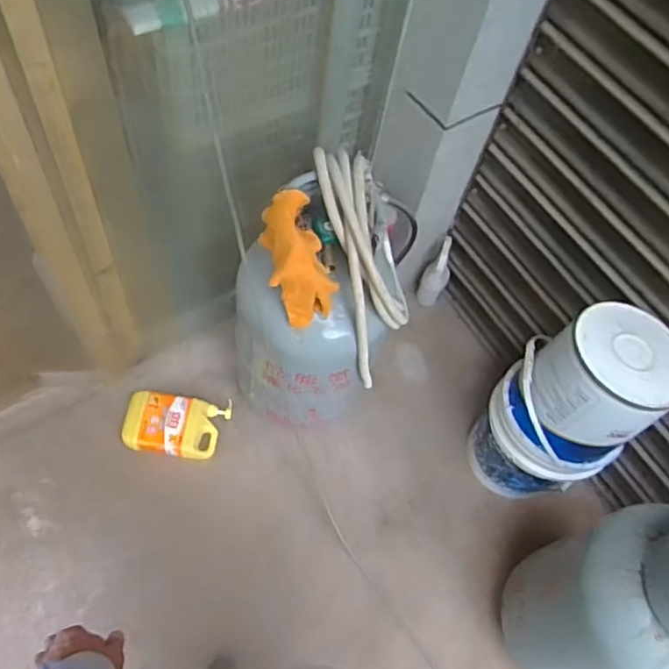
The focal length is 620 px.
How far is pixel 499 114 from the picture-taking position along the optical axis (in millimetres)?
1441

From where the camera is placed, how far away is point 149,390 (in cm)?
155.4

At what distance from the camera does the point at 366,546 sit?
4.921 ft

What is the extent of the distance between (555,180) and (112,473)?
1223mm

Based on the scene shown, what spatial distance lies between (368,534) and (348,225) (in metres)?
0.82

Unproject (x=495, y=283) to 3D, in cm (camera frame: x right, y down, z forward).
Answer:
(42.6, -13.0, 173.2)

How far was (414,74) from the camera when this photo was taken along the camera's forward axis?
1336mm

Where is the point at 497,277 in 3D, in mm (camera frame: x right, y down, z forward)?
(424, -144, 1708)

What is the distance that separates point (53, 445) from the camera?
145.0 cm

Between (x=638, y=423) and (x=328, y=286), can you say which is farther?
(x=638, y=423)

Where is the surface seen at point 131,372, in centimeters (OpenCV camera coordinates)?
(-54.2, 10.3, 159.4)

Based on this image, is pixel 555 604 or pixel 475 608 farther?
pixel 475 608

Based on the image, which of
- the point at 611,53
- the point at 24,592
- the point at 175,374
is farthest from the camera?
the point at 175,374

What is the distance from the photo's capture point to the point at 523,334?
5.625 feet

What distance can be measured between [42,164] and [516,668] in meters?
1.39

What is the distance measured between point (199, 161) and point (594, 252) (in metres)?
0.87

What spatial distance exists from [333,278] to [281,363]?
21.1 cm

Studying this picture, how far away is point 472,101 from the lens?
132.7cm

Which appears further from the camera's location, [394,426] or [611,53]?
[394,426]

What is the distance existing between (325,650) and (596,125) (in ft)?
4.07

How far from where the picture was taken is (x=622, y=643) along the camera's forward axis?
0.97 metres

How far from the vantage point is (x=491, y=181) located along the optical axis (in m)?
1.57

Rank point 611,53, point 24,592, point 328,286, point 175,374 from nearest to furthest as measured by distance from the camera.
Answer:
point 328,286 < point 611,53 < point 24,592 < point 175,374
